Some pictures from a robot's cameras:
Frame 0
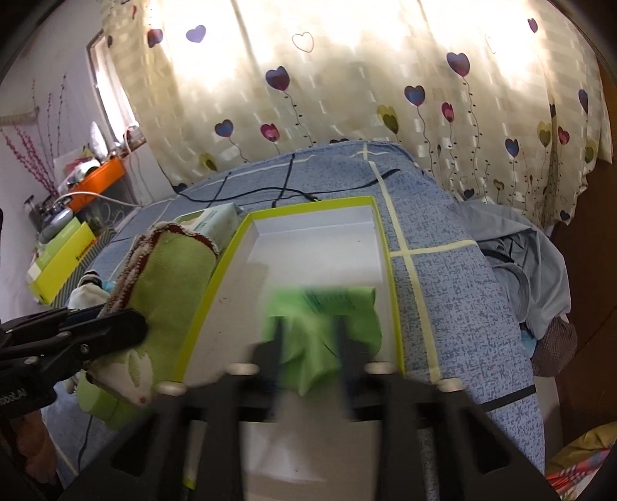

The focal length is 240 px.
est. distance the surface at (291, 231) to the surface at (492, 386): 26.1 centimeters
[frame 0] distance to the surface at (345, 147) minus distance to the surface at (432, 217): 21.5 centimeters
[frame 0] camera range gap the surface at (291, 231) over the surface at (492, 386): 18.3 centimeters
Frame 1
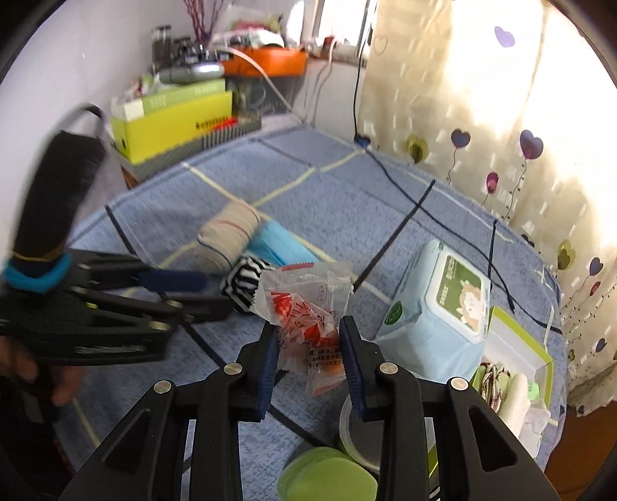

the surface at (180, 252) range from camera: 24.2 centimeters
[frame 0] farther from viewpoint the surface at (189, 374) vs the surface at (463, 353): the surface at (189, 374)
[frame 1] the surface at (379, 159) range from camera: 46.2 centimeters
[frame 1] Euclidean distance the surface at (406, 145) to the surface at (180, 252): 50.6 centimeters
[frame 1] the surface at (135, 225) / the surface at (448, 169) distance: 59.2 centimeters
